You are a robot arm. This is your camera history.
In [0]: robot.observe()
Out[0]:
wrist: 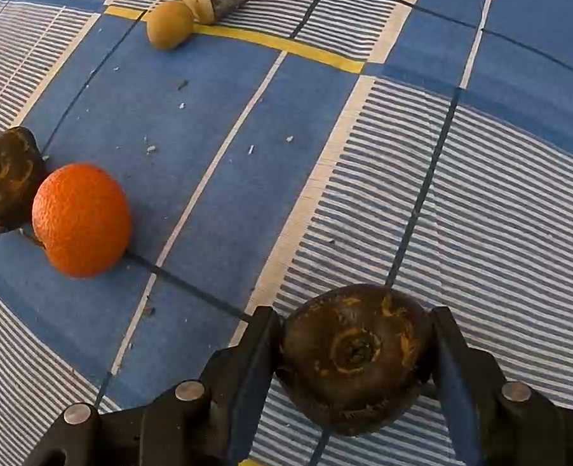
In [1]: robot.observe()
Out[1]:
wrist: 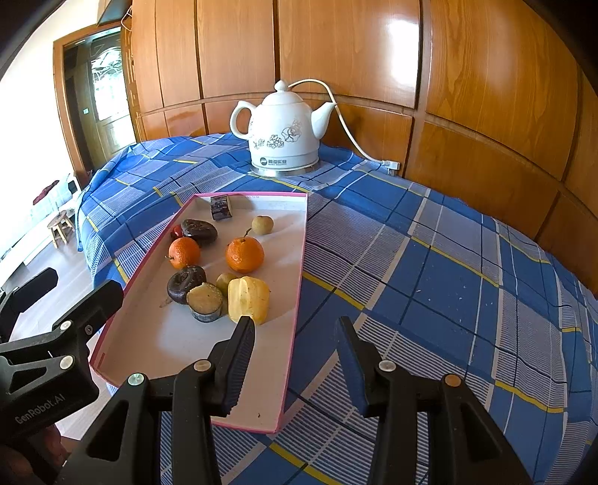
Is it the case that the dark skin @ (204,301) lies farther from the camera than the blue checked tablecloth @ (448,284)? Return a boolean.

false

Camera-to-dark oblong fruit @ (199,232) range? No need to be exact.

10 inches

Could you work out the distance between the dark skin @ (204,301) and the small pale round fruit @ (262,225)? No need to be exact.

5 inches

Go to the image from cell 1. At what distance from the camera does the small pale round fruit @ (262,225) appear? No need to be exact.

11 inches

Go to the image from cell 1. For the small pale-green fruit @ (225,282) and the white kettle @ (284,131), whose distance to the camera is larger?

the white kettle

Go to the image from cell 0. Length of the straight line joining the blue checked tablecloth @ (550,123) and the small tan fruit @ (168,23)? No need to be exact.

7 inches

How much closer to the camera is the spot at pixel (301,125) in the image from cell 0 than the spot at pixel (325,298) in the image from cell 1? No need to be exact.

3 inches

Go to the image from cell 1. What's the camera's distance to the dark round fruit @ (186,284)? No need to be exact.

8 inches

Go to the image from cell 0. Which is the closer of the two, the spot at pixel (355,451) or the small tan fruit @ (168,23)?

the spot at pixel (355,451)

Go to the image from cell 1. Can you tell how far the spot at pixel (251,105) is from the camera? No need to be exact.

16 inches

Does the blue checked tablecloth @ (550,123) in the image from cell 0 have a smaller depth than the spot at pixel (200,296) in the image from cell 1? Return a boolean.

true

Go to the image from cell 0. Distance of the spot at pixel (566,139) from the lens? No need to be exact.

5 inches

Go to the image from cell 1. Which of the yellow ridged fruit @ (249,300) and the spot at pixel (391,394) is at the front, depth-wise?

the spot at pixel (391,394)

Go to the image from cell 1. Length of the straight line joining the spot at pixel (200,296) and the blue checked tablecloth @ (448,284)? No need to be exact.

11 inches

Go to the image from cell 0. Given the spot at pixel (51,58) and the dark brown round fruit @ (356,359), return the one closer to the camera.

the dark brown round fruit @ (356,359)

